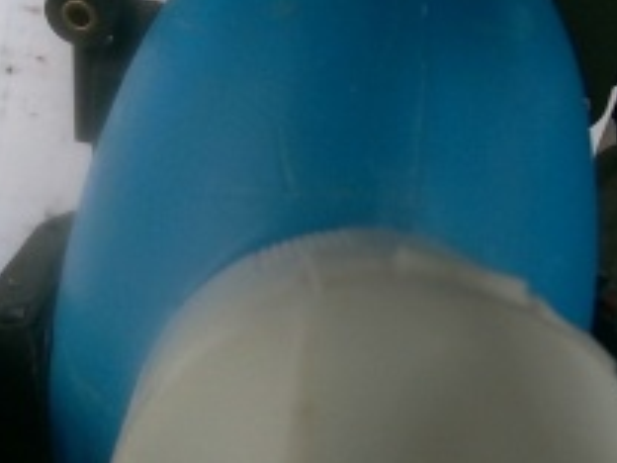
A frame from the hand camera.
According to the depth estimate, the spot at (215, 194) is 0.076 meters from the camera.
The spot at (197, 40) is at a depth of 0.083 meters.
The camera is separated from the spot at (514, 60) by 0.084 meters.
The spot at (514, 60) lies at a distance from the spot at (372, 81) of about 0.019 meters.
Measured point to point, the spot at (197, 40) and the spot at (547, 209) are 0.049 meters apart.
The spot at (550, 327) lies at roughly 0.067 meters from the camera.
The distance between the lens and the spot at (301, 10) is 0.081 meters.
